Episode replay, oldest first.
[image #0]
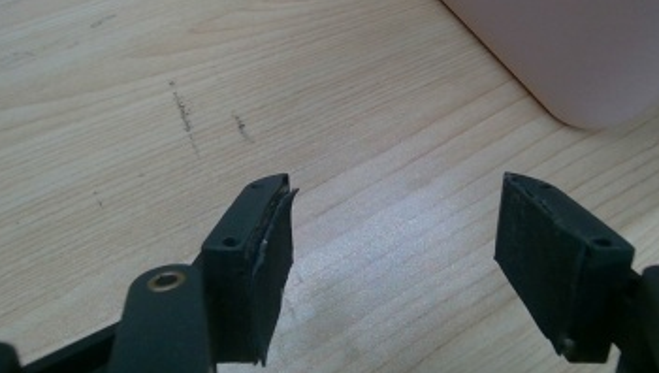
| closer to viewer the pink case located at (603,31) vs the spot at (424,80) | The pink case located at (603,31). |
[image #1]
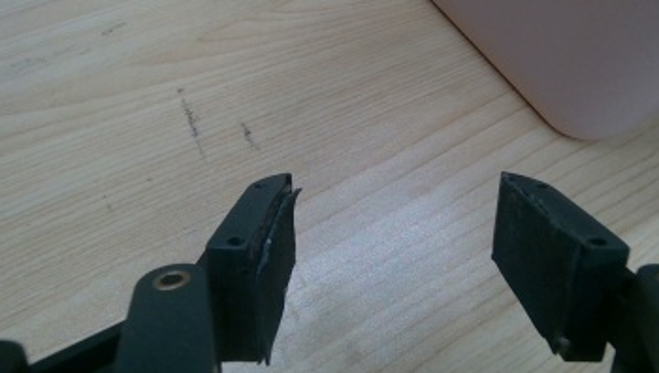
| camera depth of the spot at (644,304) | 2.4 in. |
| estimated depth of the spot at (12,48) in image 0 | 8.1 in. |
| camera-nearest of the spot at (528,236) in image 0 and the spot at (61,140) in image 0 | The spot at (528,236) in image 0. |
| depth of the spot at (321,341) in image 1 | 5.7 in. |
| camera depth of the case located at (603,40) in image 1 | 5.3 in. |
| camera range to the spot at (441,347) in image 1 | 5.6 in. |
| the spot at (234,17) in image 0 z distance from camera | 8.0 in. |
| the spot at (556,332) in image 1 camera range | 3.0 in. |
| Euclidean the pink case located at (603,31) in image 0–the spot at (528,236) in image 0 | 3.6 in. |
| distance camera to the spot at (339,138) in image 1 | 7.0 in. |
